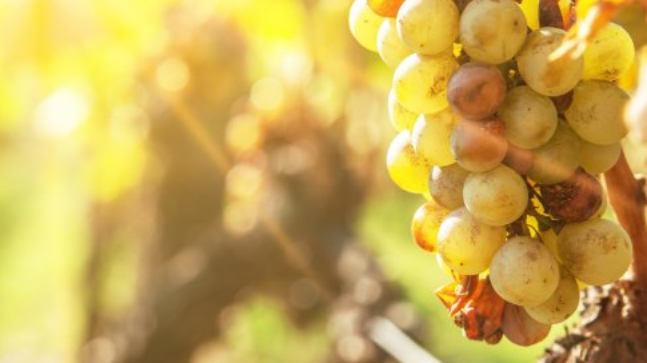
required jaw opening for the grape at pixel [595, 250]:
0.8 inches
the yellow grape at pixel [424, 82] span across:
0.6 inches
